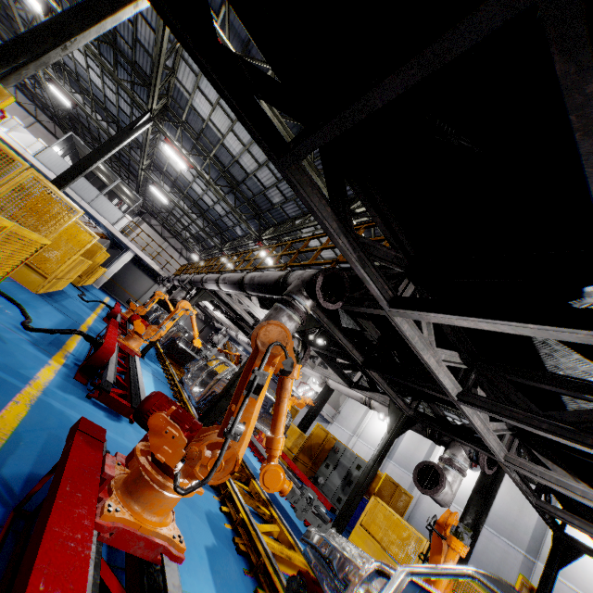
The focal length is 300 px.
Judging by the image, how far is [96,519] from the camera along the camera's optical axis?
207 cm

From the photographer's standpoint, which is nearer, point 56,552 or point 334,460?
point 56,552

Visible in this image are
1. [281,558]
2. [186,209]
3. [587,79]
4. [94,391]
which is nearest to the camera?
[587,79]

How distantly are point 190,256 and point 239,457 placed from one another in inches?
1457

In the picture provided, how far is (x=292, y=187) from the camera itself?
111 inches

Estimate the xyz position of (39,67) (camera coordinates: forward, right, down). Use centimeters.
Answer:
(624, -541, -483)

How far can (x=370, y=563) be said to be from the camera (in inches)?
115

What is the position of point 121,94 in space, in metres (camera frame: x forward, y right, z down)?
(16.27, -9.58, -11.11)

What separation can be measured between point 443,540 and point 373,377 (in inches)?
109

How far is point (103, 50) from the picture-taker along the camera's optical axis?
14.1m

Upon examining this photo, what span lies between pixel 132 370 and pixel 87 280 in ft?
42.3

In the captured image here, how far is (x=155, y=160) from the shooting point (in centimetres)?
2077

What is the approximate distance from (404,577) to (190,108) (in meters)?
16.3

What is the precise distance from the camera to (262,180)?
14070 mm

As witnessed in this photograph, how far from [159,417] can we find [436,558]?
5.44 m

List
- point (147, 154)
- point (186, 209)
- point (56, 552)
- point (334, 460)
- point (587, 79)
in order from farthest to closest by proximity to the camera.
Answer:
point (186, 209) > point (147, 154) > point (334, 460) > point (56, 552) > point (587, 79)

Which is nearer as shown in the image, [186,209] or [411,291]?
[411,291]

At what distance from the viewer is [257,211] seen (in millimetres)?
16734

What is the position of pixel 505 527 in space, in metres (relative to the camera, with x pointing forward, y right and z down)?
(19.11, 13.47, 14.90)

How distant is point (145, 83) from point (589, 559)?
33442 mm

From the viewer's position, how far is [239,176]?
49.7 ft

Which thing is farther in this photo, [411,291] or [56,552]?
[411,291]

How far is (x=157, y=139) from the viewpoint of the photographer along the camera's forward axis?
17.4m
